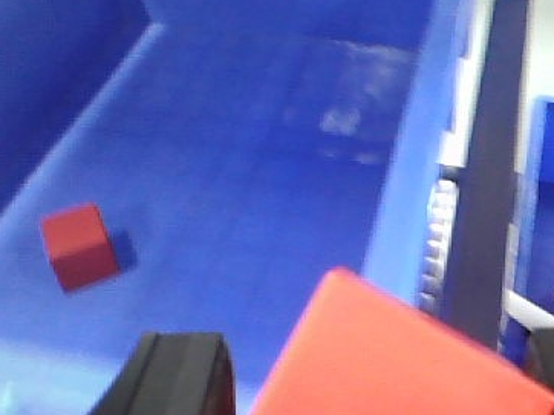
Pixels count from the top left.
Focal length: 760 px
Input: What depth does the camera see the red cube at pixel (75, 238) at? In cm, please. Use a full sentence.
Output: The camera sees the red cube at pixel (75, 238) at a depth of 46.8 cm.
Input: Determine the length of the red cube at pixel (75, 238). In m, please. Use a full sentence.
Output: The longest measurement of the red cube at pixel (75, 238) is around 0.049 m.
